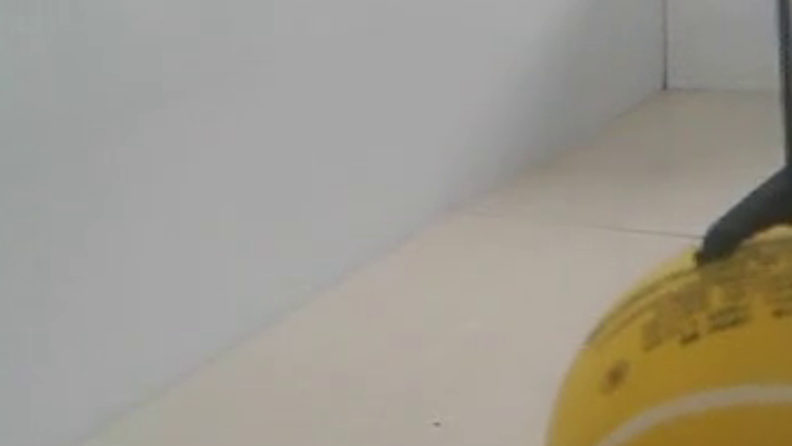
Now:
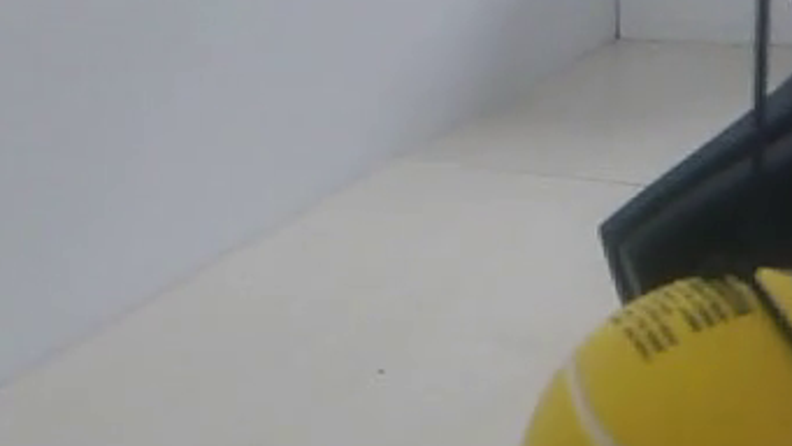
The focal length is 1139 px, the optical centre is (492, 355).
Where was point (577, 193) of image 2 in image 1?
[626, 245]
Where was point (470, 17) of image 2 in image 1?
[521, 74]
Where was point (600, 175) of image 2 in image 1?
[649, 226]
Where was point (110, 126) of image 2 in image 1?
[180, 193]
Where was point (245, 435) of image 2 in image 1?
out of view
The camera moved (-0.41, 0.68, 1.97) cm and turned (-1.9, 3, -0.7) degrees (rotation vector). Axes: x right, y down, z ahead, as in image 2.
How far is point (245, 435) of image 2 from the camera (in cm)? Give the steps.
In image 1: out of view, so can't triangulate
Estimated depth ≈ 52.0 cm
